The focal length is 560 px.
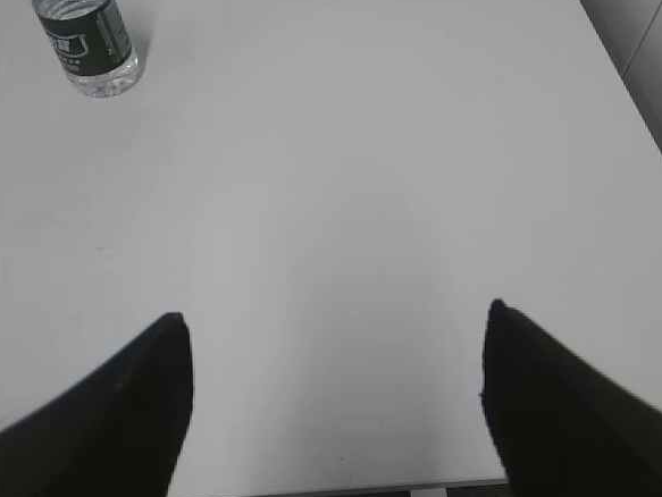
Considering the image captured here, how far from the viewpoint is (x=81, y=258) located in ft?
1.287

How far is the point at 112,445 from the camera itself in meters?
0.084

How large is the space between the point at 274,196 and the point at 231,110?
0.102 metres

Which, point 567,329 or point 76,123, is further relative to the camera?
point 76,123

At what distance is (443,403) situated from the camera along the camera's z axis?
1.101ft

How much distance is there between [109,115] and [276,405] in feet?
0.940

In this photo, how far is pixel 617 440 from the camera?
7.2cm

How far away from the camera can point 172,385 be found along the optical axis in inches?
4.26

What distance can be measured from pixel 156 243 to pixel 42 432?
13.17 inches

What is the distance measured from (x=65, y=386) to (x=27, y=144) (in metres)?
0.212

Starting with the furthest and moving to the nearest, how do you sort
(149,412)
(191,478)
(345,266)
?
(345,266) > (191,478) > (149,412)

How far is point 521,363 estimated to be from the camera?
0.325ft

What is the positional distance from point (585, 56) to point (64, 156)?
0.465 meters

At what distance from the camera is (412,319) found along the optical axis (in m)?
0.366

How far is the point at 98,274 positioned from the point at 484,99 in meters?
0.341

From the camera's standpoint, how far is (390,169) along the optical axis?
0.437m

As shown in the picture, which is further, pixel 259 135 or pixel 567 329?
pixel 259 135

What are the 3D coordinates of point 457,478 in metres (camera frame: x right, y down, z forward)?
(0.070, 0.127, 0.313)

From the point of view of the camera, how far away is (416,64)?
50.6 cm

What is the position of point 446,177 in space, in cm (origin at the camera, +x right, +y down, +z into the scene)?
(9.1, -5.6, 43.2)

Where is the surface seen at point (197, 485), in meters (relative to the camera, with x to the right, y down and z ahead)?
(-0.073, 0.129, 0.314)

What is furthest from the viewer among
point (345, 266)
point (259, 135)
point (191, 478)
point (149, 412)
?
point (259, 135)
